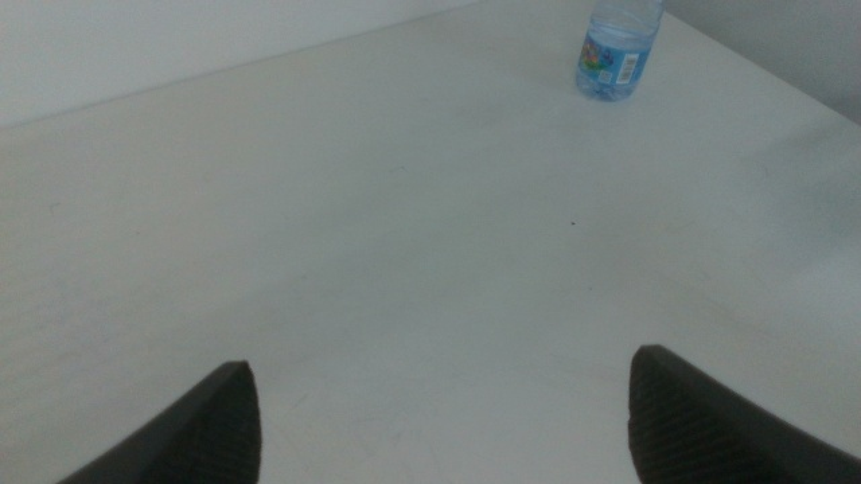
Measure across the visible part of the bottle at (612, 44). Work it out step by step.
Physical size ~ 6.3 cm
Edge pixels: (584, 36), (649, 55)
Size in the image = sqrt((649 - 584)**2 + (55 - 36)**2) = 68 px
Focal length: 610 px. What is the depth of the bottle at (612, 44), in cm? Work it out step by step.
Distance from the camera = focal length * physical size / size in the image = 610 * 6.3 / 68 = 56.5 cm
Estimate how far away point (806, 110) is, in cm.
66.2
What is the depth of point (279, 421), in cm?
38.7
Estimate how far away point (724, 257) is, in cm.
50.2
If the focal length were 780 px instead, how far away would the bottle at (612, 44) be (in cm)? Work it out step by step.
Distance from the camera = focal length * physical size / size in the image = 780 * 6.3 / 68 = 72.3 cm
